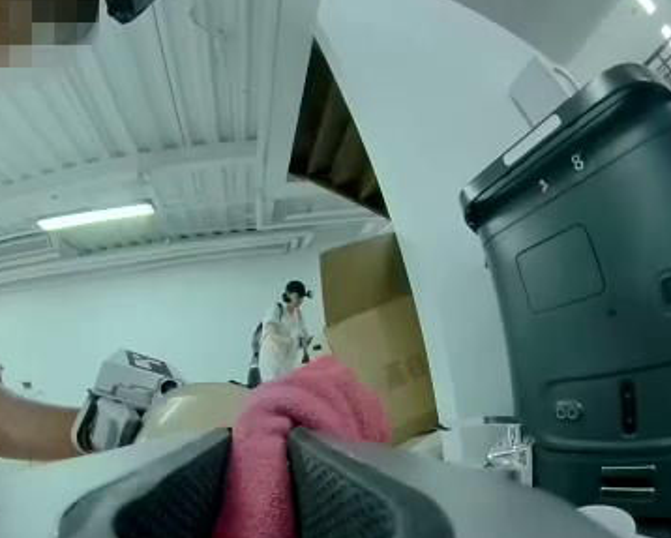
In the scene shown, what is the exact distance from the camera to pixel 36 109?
1173 mm

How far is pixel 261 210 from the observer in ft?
9.72

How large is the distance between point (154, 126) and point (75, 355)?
3144 millimetres

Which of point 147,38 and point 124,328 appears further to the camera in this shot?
point 124,328

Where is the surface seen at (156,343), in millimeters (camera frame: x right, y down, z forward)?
(-2250, 960, 3029)

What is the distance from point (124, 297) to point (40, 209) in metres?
1.60

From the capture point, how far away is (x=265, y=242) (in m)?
3.50

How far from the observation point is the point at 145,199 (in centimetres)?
219.5

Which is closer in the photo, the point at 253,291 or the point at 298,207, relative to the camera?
the point at 298,207

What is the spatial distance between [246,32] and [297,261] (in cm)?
283.7

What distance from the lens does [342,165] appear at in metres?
2.53

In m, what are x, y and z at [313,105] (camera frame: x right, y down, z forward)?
(-0.115, -1.222, 1.993)

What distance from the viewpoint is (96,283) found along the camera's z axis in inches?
118.02

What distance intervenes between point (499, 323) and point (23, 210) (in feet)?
12.97

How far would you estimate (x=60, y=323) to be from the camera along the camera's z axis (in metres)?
2.64

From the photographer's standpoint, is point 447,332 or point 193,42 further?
point 193,42

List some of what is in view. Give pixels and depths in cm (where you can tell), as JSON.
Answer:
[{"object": "cardboard box", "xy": [379, 317], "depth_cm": 100.4}, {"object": "dark machine", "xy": [623, 317]}]

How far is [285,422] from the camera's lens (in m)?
0.10
